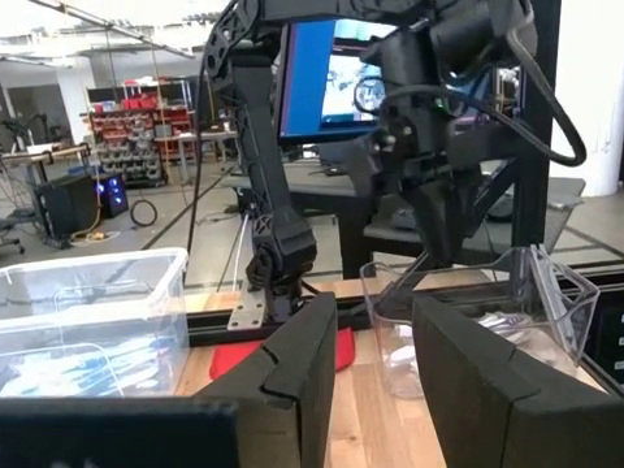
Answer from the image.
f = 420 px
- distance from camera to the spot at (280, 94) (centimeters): 80.0
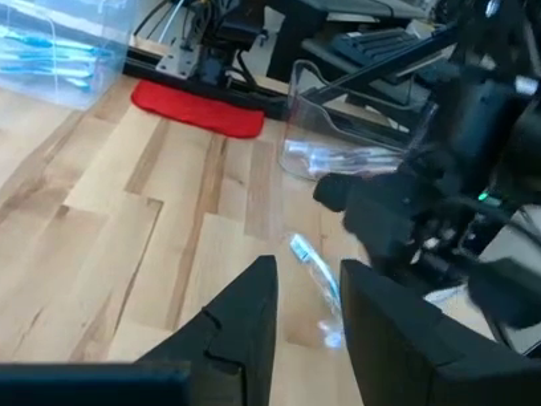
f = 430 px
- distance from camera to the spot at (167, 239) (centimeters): 40.7
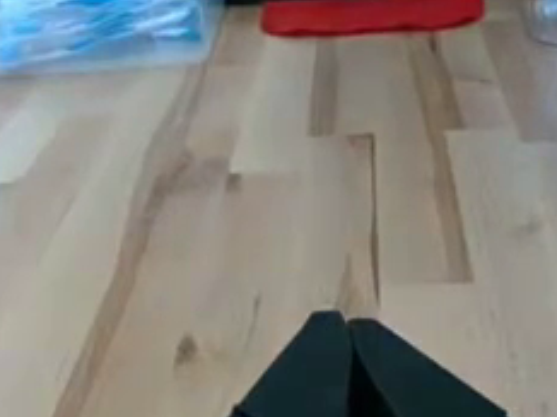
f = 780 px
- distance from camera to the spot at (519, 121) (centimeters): 39.4
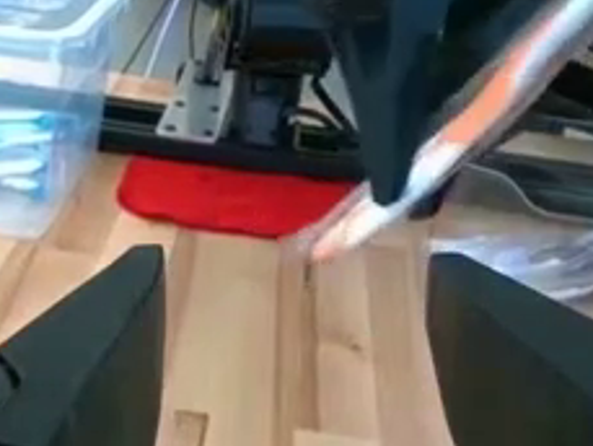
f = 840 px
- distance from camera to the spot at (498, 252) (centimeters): 58.0
